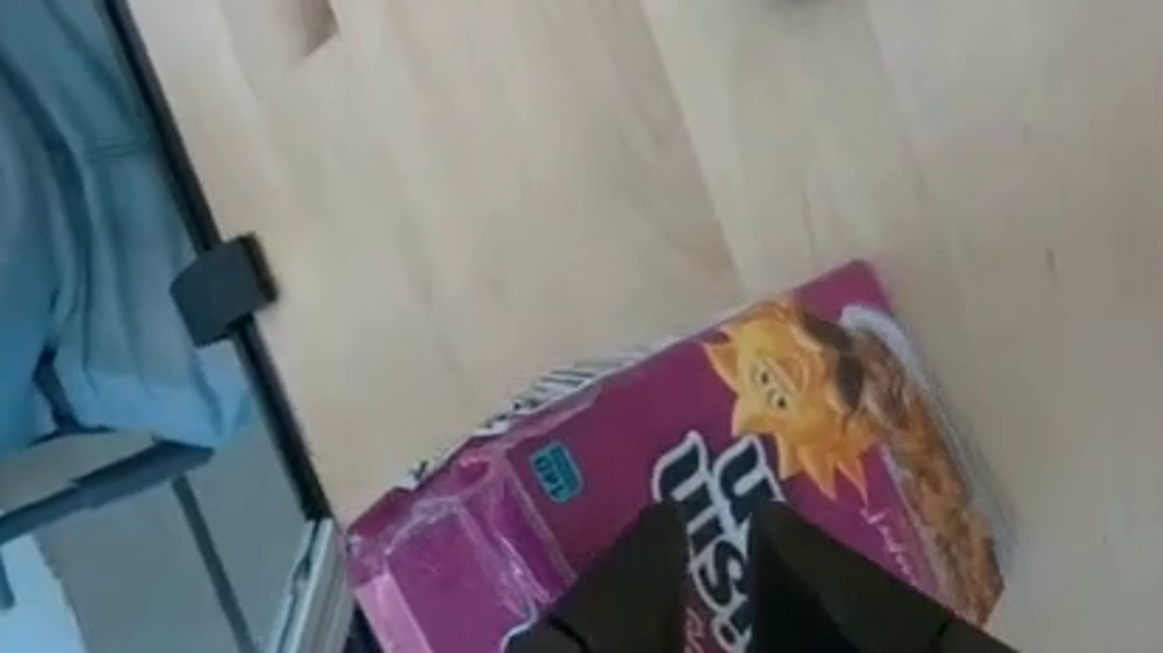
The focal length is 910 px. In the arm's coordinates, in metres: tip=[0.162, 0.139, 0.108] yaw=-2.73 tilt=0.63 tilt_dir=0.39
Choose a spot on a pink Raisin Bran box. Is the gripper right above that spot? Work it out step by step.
Pink Raisin Bran box: pixel (764, 409)
Going straight down, the gripper lands at: (968, 336)
Gap right in the picture: about -0.012 m
Gap up in the picture: about 0.003 m
Picture right, in the arm's axes = (cos(yaw), sin(yaw)) = (cos(-2.73), sin(-2.73)) = (-0.916, -0.400)
Picture up, in the arm's axes = (-sin(yaw), cos(yaw)) = (0.400, -0.916)
Move = gap right * picture right + gap up * picture up = -0.012 * (-0.916, -0.400) + 0.003 * (0.400, -0.916) = (0.012, 0.002) m
New position = tip + move = (0.162, 0.139) + (0.012, 0.002) = (0.174, 0.141) m
Distance to move = sqrt(0.012^2 + 0.002^2) = 0.012 m
Lined up (within 0.02 m)? 0.012 < 0.02, so yes
